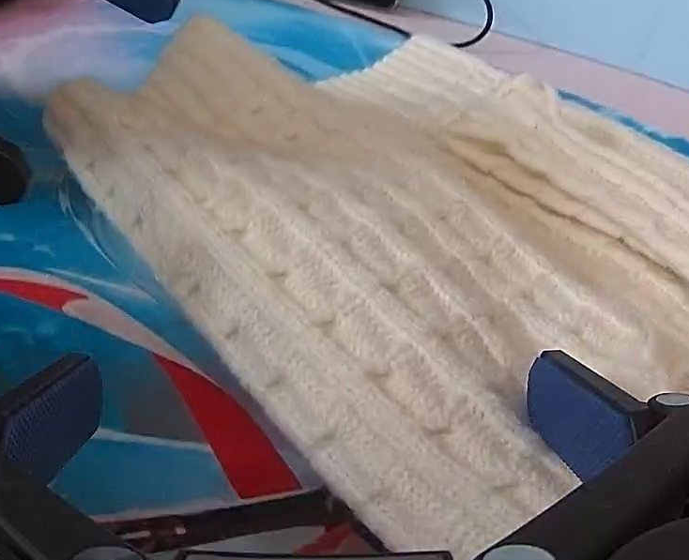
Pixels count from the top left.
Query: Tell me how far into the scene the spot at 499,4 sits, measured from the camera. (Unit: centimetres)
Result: approx. 47.8 centimeters
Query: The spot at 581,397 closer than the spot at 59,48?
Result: yes
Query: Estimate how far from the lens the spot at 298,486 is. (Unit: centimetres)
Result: approx. 17.4 centimeters
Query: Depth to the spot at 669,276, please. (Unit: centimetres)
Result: approx. 22.8 centimeters
